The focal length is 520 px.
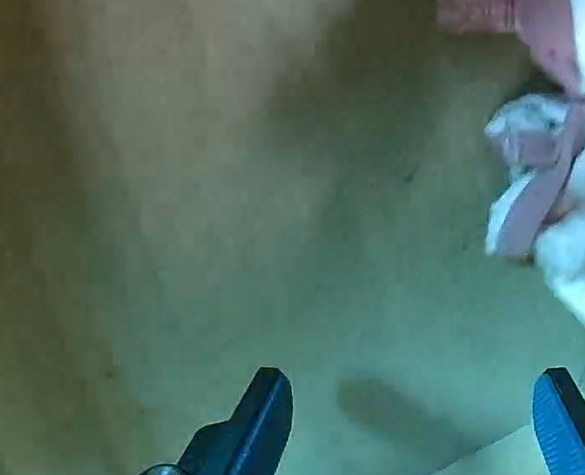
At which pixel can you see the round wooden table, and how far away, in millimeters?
(103, 56), 131 millimeters

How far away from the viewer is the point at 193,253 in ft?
0.47

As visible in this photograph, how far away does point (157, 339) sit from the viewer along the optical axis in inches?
5.90

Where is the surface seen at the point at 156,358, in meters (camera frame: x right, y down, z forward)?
(-0.042, 0.036, 0.151)

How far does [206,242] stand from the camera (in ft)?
0.47

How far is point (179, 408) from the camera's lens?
15.5 centimetres

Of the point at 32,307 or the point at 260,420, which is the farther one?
the point at 32,307

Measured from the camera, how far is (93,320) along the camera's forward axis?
0.15 meters

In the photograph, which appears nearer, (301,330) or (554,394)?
(554,394)

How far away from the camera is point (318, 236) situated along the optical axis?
14.5 centimetres

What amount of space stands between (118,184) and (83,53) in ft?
0.12

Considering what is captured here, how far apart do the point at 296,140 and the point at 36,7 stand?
0.09 m

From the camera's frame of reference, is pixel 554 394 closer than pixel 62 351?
Yes

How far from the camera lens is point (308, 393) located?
0.511 feet

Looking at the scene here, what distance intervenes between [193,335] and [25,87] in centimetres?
8.7

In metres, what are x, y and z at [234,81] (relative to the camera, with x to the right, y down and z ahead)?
(-0.017, -0.041, 0.134)

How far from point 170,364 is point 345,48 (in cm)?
10.4

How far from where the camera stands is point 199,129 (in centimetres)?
13.7
